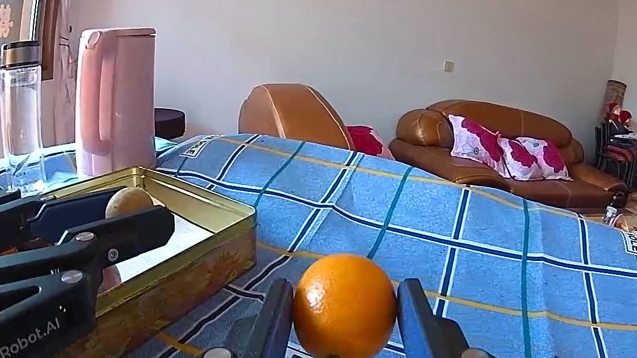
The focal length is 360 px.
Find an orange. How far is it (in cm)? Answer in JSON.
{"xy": [345, 309], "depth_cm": 10.7}
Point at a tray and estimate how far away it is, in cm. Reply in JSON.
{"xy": [221, 238], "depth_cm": 26.5}
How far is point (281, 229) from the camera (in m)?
0.379
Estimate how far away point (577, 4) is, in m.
2.886
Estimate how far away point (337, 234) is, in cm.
37.1
